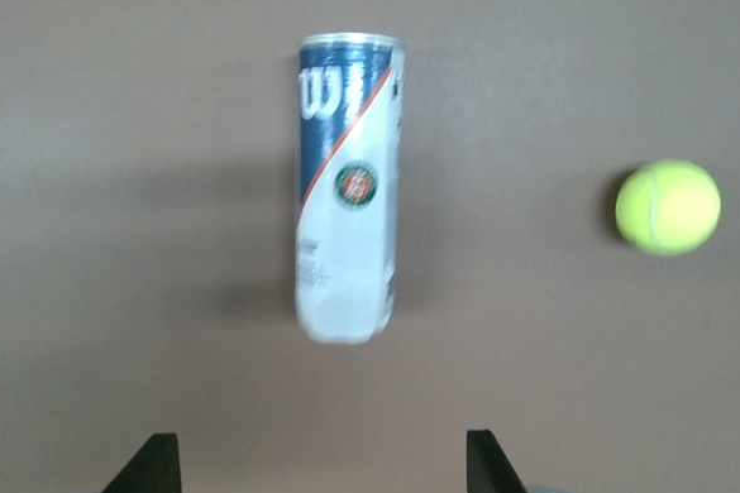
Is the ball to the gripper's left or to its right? right
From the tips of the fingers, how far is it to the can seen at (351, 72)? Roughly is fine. 0.23 metres
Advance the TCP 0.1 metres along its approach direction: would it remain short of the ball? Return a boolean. true
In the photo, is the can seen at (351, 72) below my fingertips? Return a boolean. false
